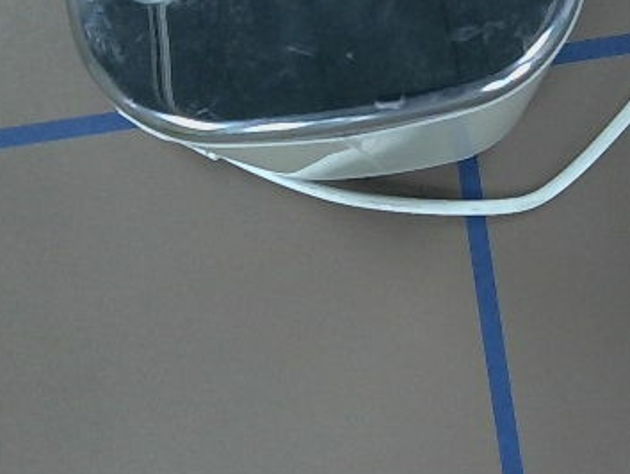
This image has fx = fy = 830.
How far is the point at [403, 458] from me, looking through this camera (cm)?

About 40 cm

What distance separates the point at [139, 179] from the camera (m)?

About 0.43 m

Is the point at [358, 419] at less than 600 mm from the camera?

Yes

